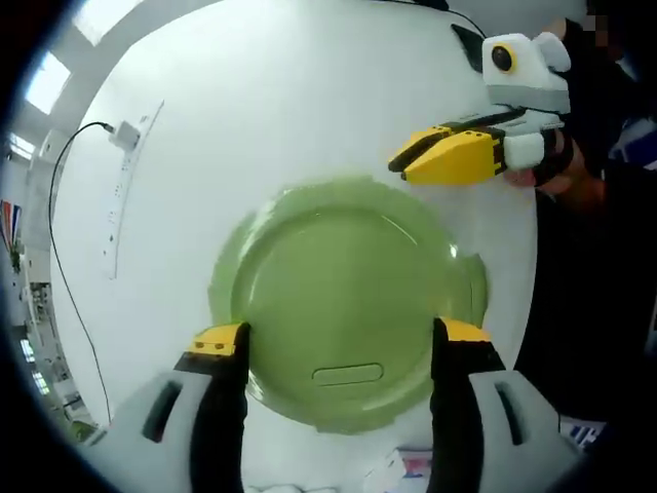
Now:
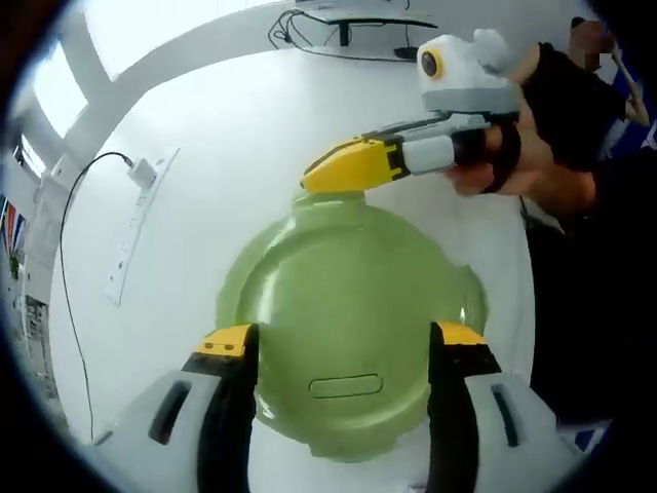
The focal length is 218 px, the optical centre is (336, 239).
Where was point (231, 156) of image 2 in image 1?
[220, 104]
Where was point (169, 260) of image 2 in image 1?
[159, 228]
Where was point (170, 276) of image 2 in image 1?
[162, 246]
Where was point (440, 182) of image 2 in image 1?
hidden
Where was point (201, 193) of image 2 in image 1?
[188, 149]
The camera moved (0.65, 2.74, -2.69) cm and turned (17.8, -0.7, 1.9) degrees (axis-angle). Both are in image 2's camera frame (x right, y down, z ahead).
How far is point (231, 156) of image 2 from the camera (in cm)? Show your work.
In image 1: (220, 104)
Lens distortion: too large to triangulate
Depth by eye ~ 27.8 cm
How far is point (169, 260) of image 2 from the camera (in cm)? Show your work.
In image 1: (159, 228)
Lens distortion: too large to triangulate
Depth by eye ~ 21.6 cm
